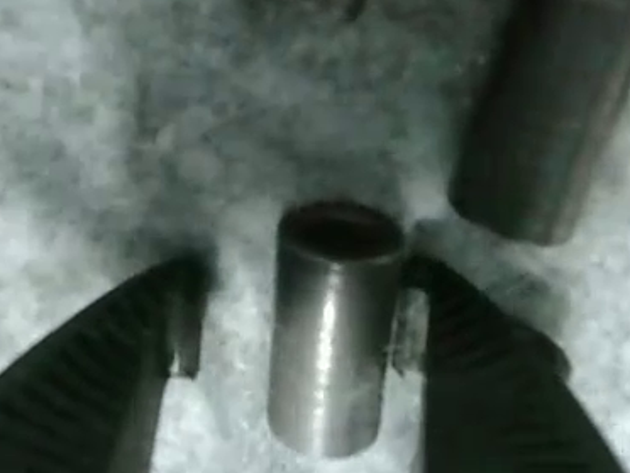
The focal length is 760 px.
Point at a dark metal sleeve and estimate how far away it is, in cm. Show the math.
Pixel: (336, 321)
Endpoints: (274, 325), (390, 332)
Size in the image = sqrt((390 - 274)**2 + (332 - 325)**2) = 116 px
Real size ~ 1.8 cm
Depth = focal length * real size / size in the image = 760 * 1.8 / 116 = 11.8 cm
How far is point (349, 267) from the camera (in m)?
0.112
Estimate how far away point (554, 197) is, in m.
0.110
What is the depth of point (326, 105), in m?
0.119
